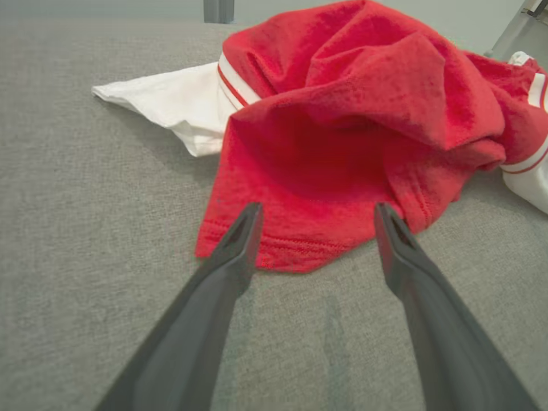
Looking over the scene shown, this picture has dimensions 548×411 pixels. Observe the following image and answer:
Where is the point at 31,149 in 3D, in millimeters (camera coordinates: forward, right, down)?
(176, -142, -33)

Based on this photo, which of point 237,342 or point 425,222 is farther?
point 425,222

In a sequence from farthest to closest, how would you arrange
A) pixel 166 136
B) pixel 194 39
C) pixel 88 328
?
pixel 194 39 > pixel 166 136 > pixel 88 328

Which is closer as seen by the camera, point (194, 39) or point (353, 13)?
point (353, 13)

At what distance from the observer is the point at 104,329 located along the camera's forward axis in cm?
13.1

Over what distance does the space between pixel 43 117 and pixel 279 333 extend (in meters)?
0.200

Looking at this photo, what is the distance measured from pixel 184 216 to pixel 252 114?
0.224 ft

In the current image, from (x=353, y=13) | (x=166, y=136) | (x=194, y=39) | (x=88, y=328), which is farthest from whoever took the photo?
(x=194, y=39)

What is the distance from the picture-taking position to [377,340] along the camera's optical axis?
147 mm

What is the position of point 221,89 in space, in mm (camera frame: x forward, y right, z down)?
(203, -37, -83)

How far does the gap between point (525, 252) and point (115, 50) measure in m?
0.386

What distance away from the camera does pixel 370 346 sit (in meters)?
0.145

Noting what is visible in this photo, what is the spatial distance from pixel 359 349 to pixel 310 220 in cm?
7.3

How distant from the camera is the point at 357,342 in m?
0.145

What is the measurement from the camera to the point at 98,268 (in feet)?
0.471

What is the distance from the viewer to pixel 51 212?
15.5 centimetres

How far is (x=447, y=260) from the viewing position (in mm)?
179

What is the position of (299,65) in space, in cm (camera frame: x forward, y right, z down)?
(16.4, 1.6, -8.4)

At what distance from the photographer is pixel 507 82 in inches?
8.05

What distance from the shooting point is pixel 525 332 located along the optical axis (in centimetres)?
16.6

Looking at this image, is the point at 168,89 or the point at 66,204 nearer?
the point at 66,204

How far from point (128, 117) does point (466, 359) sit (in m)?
0.224
